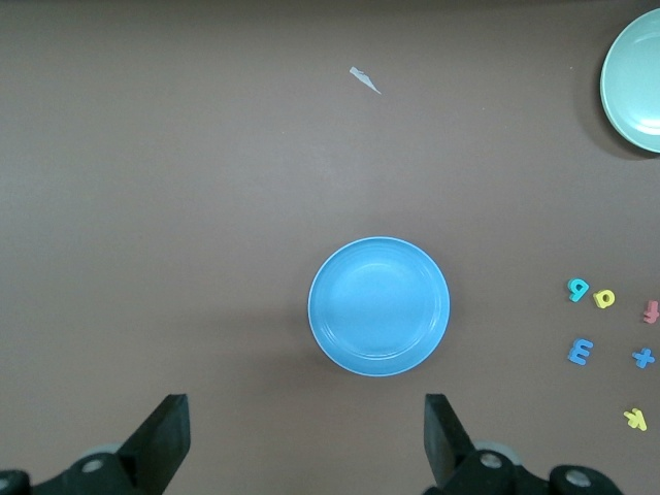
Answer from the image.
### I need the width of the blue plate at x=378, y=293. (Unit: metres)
0.195 m

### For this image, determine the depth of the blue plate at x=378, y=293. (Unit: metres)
0.572 m

